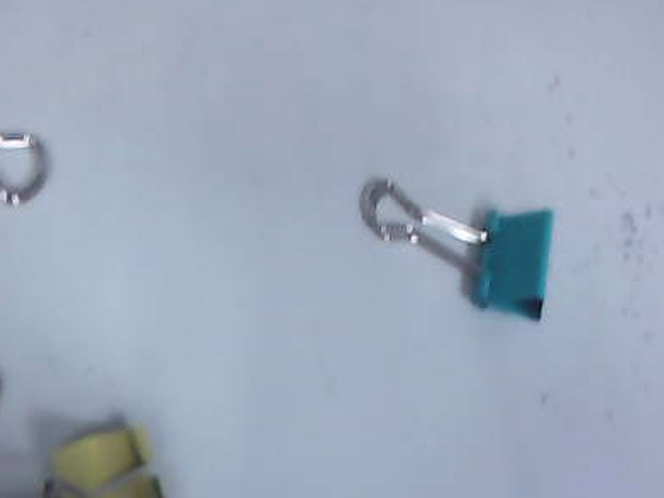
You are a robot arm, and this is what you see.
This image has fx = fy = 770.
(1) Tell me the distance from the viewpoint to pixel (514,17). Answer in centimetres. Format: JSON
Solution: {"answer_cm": 23.3}
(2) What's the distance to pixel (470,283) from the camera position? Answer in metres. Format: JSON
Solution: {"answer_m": 0.187}
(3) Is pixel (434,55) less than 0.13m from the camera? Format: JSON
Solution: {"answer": false}
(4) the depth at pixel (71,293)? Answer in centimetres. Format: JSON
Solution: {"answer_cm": 13.7}
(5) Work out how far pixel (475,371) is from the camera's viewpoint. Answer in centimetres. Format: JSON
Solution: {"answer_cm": 17.8}
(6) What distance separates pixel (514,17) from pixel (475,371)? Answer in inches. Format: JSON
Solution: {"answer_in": 4.4}
